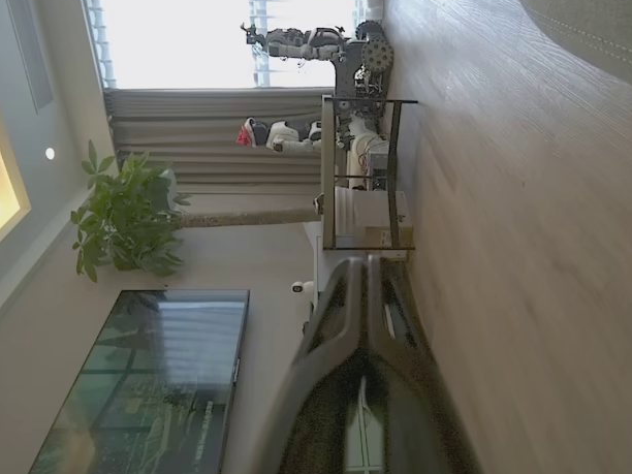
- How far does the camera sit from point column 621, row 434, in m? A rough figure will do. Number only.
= 0.81
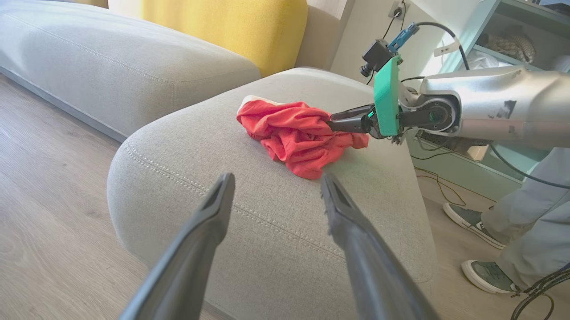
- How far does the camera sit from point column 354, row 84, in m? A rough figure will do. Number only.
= 0.91
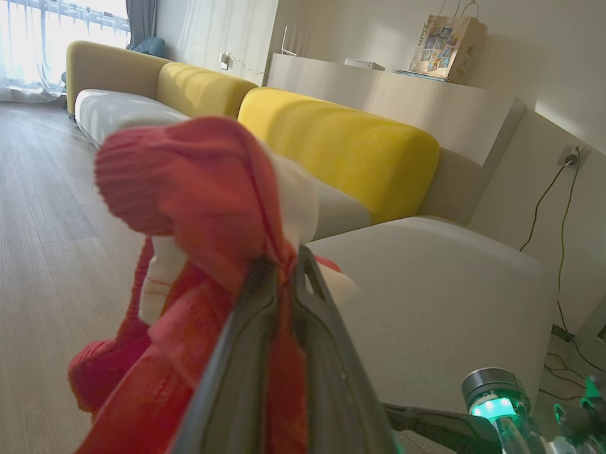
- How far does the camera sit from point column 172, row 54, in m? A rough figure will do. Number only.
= 3.01
